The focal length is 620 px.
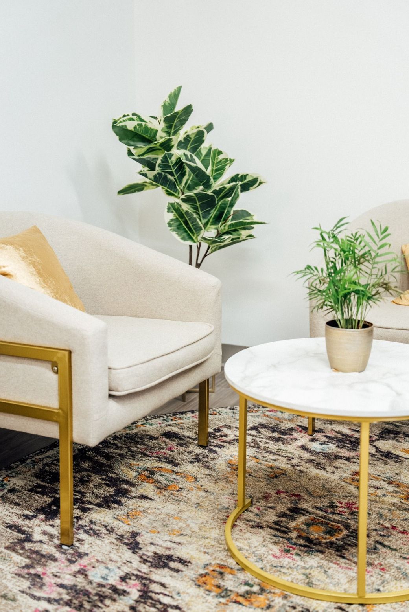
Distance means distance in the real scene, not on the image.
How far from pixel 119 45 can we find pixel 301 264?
1.68 meters

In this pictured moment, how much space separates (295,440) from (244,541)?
79 centimetres

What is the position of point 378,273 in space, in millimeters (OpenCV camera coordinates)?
(825, -154, 2922)

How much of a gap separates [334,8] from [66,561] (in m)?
3.02

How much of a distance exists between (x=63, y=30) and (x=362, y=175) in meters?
1.73

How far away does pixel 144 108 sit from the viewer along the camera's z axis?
3.87 metres

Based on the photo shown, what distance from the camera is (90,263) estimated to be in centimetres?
242

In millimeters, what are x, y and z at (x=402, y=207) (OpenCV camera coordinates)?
(946, -473, 2957)

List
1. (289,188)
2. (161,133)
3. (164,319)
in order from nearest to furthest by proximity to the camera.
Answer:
(164,319) < (161,133) < (289,188)

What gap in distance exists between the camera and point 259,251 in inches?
146

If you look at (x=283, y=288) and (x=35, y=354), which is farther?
(x=283, y=288)

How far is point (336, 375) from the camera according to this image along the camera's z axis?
5.38 ft

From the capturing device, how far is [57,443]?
238 cm

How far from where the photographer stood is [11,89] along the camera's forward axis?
2.76 metres

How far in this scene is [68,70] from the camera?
316 cm

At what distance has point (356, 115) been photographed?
11.0ft

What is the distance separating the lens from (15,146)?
9.24 feet

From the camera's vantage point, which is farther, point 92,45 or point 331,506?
point 92,45

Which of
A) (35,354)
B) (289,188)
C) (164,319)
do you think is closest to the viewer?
(35,354)

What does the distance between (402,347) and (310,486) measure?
0.54m

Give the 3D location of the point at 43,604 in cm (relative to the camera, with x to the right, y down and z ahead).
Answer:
(-37, 68, 142)

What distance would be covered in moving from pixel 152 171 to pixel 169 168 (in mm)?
185

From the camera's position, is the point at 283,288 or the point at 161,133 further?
the point at 283,288
